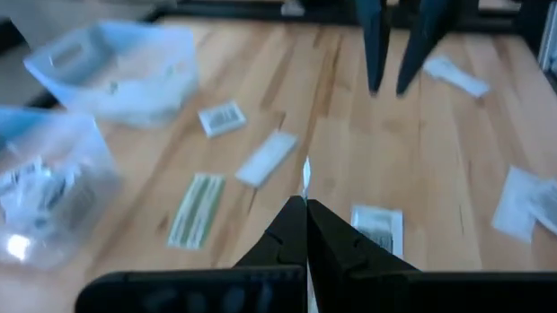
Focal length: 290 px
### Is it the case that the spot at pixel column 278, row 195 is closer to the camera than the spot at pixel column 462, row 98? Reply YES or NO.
YES

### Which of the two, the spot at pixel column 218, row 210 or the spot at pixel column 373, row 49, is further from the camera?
the spot at pixel column 218, row 210

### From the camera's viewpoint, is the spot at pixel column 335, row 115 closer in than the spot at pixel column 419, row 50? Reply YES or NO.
NO

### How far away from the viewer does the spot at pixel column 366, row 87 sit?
~43.5 cm

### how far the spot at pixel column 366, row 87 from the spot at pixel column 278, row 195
~23.0 cm

